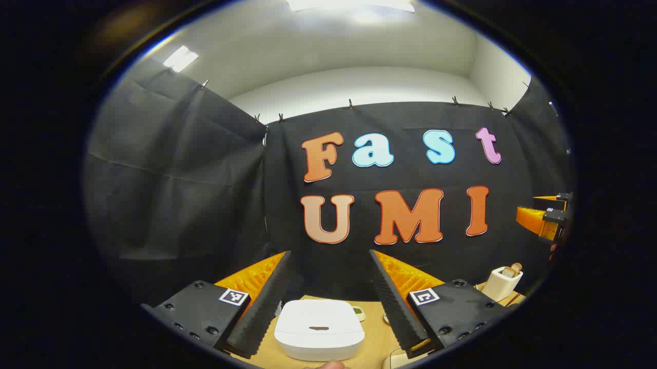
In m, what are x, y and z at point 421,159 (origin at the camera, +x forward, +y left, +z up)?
(0.758, -0.495, 0.167)

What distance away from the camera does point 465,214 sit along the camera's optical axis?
0.594 metres

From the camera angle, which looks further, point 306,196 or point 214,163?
point 306,196

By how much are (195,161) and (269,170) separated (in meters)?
0.571

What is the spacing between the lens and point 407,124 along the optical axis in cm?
82.6

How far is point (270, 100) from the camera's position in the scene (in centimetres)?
185.9

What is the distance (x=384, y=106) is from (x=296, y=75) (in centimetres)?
172.0

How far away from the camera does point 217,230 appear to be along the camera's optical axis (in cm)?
67.1

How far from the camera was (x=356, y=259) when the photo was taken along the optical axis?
0.784m

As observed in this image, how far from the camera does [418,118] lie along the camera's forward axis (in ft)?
2.643

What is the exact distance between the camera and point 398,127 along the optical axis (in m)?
0.846

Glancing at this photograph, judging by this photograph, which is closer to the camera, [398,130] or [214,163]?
[214,163]

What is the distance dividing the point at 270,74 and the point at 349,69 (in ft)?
3.650

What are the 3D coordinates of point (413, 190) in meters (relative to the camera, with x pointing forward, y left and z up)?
(0.744, -0.431, -0.023)

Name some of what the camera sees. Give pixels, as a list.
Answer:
- white rice cooker [319,330]
- pale chopstick holder [502,283]

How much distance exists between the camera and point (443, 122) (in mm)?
734

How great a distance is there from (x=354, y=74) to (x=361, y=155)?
144.8cm

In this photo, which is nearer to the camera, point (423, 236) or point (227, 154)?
point (423, 236)
